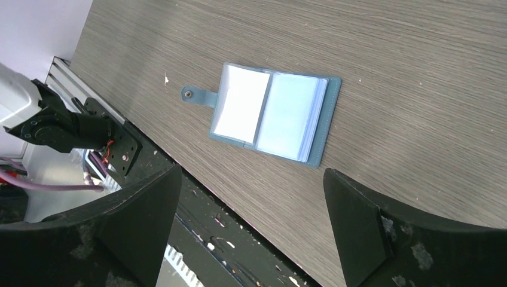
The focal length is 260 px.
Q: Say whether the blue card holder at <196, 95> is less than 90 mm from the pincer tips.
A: no
